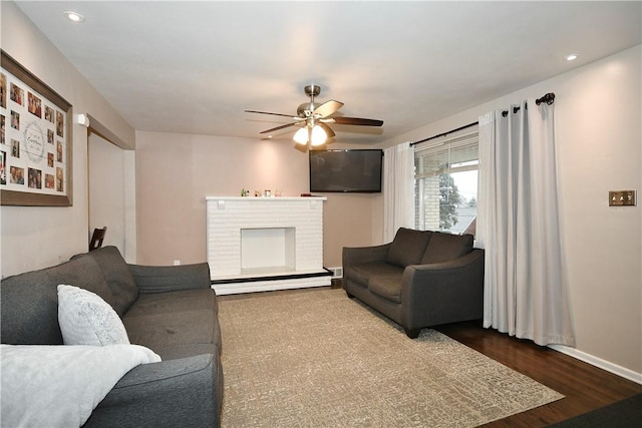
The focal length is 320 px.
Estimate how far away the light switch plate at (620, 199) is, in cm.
234.8
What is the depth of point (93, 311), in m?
1.40
